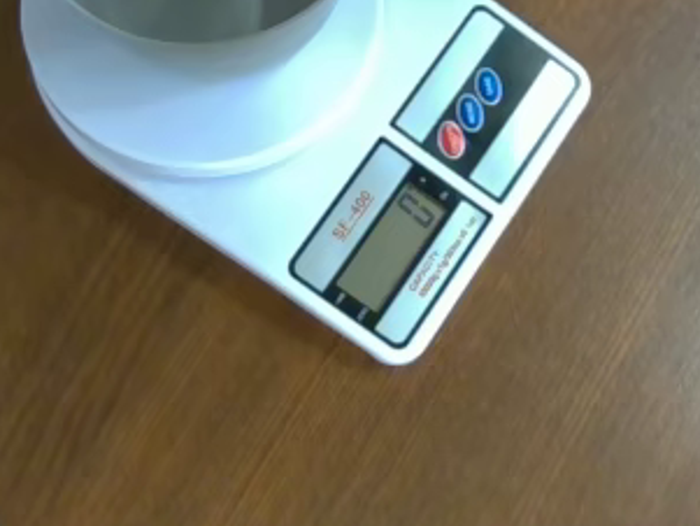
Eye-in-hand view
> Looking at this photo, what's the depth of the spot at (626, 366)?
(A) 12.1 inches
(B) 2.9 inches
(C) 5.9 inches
A
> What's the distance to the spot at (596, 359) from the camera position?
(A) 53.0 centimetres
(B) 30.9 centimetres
B
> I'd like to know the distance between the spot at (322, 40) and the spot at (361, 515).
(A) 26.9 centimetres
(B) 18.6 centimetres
B
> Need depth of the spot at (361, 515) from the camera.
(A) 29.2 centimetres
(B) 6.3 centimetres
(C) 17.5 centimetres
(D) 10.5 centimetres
A
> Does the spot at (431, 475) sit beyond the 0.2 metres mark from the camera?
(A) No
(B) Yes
B
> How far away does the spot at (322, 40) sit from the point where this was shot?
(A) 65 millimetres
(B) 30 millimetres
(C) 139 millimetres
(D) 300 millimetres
D
